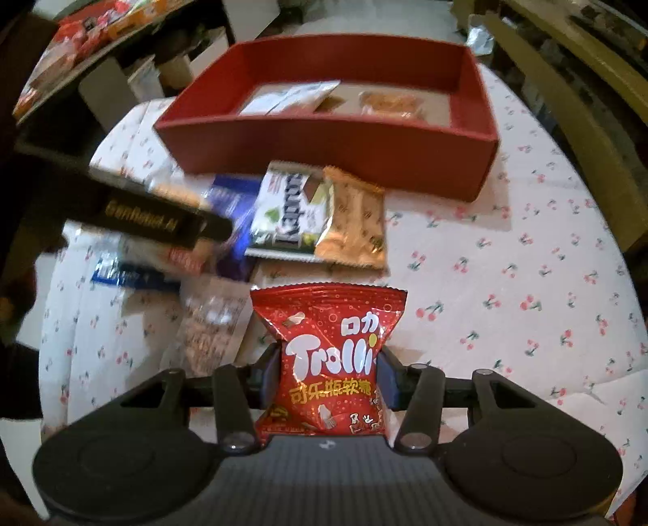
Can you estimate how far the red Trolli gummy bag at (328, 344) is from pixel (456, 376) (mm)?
93mm.

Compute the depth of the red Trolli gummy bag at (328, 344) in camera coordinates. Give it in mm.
134mm.

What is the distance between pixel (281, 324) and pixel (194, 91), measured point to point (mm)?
270mm.

